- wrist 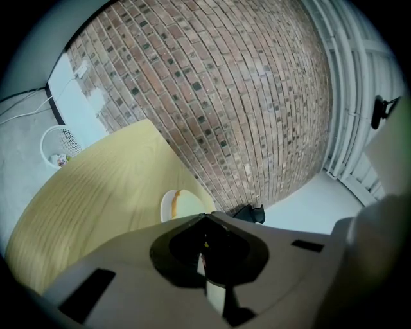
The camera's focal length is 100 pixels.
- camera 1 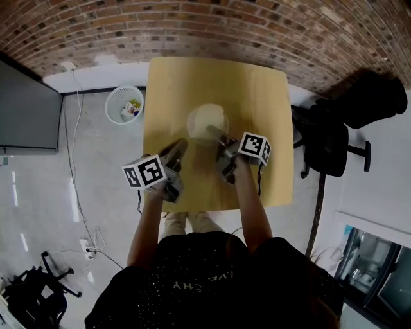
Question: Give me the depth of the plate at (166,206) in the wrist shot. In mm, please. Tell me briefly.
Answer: Depth: 203 millimetres.

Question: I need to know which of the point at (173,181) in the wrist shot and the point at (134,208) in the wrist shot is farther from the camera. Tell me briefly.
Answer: I'd go with the point at (173,181) in the wrist shot.

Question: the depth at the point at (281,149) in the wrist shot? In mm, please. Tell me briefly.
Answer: 768 millimetres, roughly.

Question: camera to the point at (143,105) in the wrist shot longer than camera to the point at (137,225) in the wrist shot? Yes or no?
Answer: Yes

